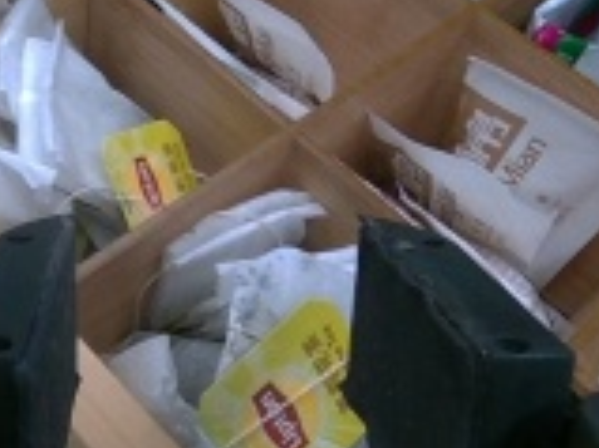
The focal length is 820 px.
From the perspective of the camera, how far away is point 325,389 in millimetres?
144

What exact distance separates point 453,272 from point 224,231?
84mm

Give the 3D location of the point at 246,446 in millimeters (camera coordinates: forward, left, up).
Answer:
(134, 9, -37)

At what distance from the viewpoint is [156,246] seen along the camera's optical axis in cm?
16.4

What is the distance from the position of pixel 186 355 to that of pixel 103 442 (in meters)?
0.03

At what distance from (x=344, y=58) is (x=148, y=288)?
11.3cm

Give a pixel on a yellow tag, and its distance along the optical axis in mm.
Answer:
[276,404], 138 mm

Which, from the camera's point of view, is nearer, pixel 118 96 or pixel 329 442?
pixel 329 442

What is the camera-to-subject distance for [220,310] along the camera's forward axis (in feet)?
0.54

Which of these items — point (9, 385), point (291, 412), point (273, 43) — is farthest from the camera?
point (273, 43)

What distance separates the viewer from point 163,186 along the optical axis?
0.617 ft

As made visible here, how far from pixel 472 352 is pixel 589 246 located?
0.16 meters

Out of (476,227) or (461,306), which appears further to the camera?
(476,227)

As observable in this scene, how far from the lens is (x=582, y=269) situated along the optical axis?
233 mm

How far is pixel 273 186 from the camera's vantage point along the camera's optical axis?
0.604 ft

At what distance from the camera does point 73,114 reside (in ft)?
0.58

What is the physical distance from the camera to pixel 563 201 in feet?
0.73

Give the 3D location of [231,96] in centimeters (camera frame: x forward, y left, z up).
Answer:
(19.0, 1.6, 2.9)
